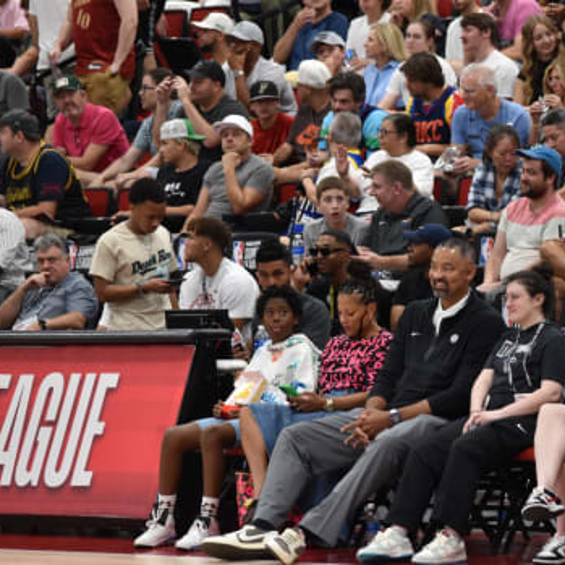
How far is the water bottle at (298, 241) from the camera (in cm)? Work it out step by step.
Opposite edges: (298, 223), (298, 264)
Physical size ≈ 29.4 cm
Apparent size = 264 - 223 = 41 px
Focal length ≈ 2580 px
Depth = focal length * physical size / apparent size = 2580 * 29.4 / 41 = 1850.0 cm
